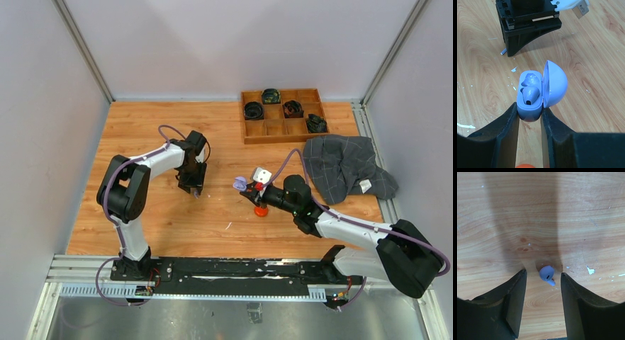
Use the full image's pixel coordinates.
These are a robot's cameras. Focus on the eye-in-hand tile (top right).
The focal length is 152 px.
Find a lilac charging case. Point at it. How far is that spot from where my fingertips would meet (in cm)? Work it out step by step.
Where the fingertips would meet: pixel (530, 106), depth ≈ 14.9 cm
Lilac charging case: pixel (529, 113), depth ≈ 11.5 cm
Forward = object depth - fingertip depth = 11.5 - 14.9 = -3.4 cm
Right of the fingertips ≈ 0.1 cm
Down from the fingertips ≈ 0.1 cm
Distance = sqrt(forward^2 + right^2 + down^2) = sqrt((-3.4)^2 + 0.1^2 + 0.1^2) = 3.4 cm
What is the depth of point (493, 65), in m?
0.307
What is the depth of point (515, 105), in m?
0.134
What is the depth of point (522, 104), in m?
0.116
